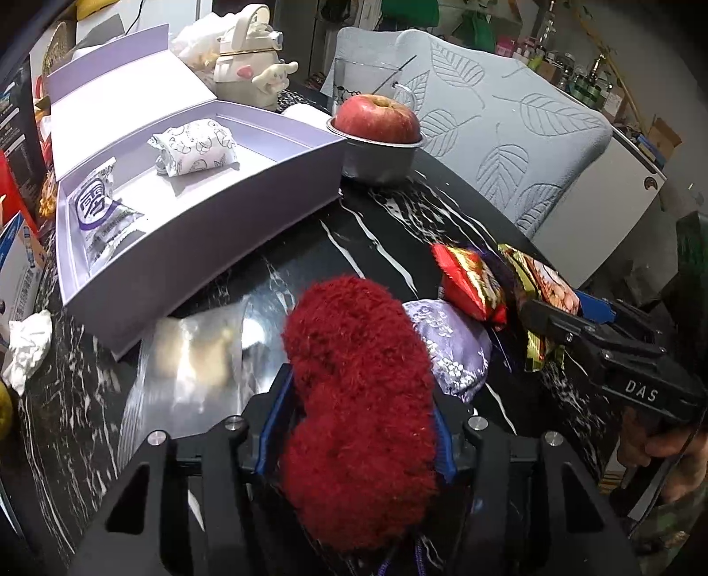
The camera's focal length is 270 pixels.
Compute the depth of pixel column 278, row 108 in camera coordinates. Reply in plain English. Pixel column 278, row 108 is at a depth of 377 millimetres.
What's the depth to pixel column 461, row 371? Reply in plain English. The distance between the camera and pixel column 461, row 371 comes out to 116 millimetres.
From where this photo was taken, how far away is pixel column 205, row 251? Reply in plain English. From the viewpoint of this photo, pixel column 205, row 251 is 146 millimetres away.
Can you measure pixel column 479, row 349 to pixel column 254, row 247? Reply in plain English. The estimated distance from pixel column 254, row 247 to pixel column 479, row 349 is 158 millimetres.
